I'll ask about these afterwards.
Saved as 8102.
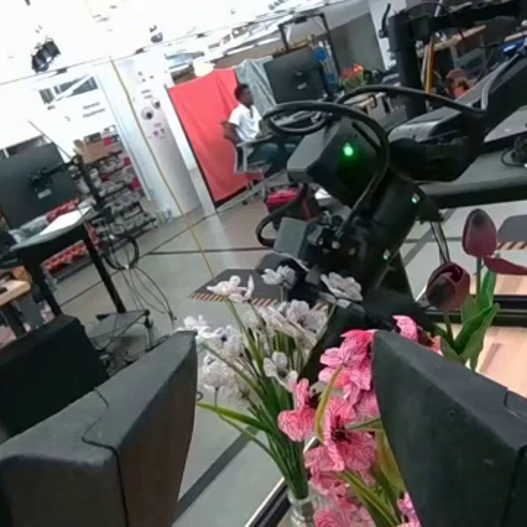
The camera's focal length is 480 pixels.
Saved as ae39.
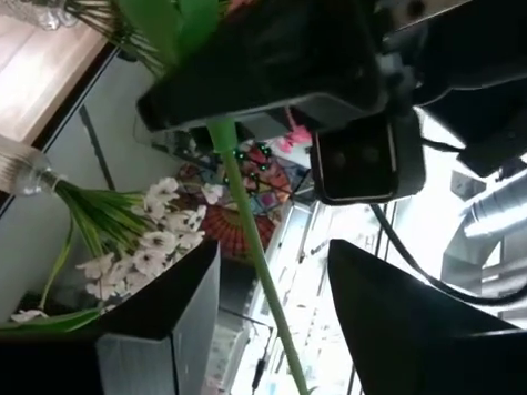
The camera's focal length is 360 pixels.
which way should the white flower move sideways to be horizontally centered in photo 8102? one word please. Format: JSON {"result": "left"}
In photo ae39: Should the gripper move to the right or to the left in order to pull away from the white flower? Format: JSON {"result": "right"}
